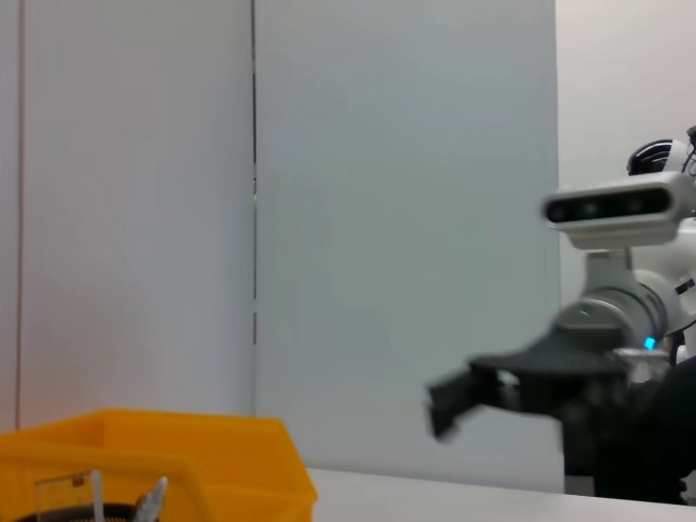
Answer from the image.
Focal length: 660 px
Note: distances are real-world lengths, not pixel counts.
the point at (240, 190) → the point at (283, 303) length: 160 mm
the point at (283, 303) distance to camera: 880 mm
camera depth of the point at (438, 95): 815 mm
